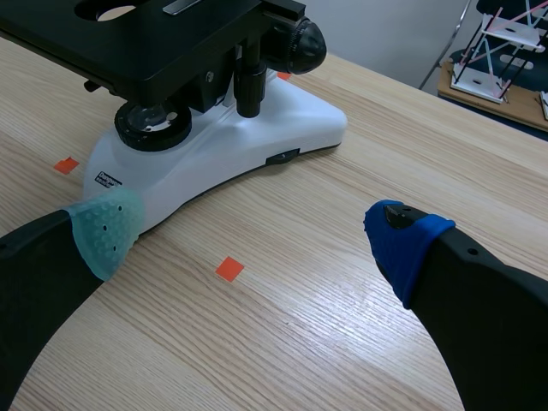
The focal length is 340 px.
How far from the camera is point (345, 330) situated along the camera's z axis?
28.7 centimetres

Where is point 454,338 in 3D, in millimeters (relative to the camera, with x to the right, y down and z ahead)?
(45, 35, 86)

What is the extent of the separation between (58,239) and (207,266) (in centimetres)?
22.3

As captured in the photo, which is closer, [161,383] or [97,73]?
[97,73]

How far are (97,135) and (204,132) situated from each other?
0.524 ft

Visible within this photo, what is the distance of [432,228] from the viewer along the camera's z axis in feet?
0.306

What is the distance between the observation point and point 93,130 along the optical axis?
0.389 meters

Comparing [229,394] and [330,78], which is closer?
[229,394]

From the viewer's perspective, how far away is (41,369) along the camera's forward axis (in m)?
0.246

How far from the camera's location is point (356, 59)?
4.450 ft

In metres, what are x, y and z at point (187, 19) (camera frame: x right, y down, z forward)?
(-0.055, -0.111, 0.199)

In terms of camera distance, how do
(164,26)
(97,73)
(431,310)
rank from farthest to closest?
(164,26) → (97,73) → (431,310)

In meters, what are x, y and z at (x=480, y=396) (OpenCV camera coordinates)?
(0.047, 0.046, 0.078)

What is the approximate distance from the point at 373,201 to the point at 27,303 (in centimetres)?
33.8

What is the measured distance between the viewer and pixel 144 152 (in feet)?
0.921

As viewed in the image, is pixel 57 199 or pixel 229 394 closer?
pixel 229 394

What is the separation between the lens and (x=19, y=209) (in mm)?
319

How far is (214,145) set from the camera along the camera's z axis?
1.023ft

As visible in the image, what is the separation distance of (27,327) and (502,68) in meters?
1.382

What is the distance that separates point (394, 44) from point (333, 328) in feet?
4.373

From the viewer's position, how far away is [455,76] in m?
1.046

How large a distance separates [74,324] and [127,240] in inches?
8.07

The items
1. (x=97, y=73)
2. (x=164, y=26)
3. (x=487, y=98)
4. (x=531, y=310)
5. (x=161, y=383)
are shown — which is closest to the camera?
(x=531, y=310)
